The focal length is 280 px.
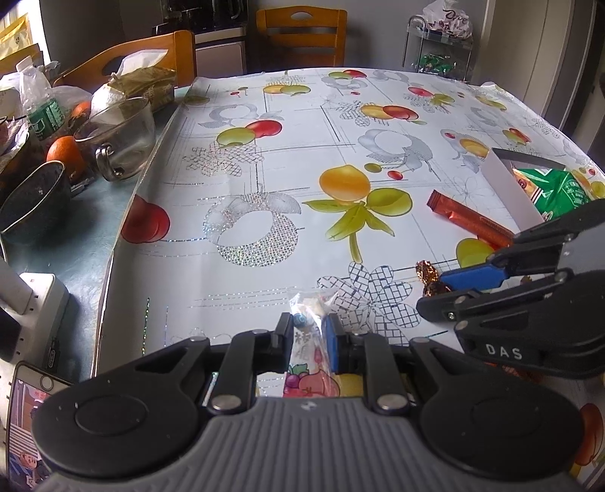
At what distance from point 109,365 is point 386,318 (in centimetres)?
19.3

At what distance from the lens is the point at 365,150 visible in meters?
0.326

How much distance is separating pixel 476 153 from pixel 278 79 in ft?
1.345

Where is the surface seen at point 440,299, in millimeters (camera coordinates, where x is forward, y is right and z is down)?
(159, 83, 30)

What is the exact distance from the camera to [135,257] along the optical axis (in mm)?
200

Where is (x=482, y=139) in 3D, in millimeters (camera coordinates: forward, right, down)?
(374, 293, -187)

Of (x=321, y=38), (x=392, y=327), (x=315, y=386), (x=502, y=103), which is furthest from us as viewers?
(x=321, y=38)

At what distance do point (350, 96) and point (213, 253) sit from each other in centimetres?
38.8

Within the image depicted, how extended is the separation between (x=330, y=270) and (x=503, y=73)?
7.951ft

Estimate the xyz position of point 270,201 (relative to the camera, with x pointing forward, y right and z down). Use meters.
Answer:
(0.263, -0.034, -0.048)

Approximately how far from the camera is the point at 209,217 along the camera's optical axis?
0.247 metres

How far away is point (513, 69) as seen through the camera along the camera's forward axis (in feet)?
4.643

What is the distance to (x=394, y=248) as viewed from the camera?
0.230 meters

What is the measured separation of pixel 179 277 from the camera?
20.4cm

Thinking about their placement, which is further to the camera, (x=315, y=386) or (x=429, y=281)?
(x=429, y=281)

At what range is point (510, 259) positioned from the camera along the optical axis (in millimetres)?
145

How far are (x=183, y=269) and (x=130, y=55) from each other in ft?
1.298

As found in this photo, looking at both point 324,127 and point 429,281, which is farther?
point 324,127

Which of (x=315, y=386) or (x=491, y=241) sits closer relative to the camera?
(x=315, y=386)

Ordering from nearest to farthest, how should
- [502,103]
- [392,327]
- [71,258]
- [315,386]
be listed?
[315,386], [392,327], [71,258], [502,103]

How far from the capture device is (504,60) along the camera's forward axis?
1.361m

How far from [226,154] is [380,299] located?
0.803ft

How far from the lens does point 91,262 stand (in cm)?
21.7
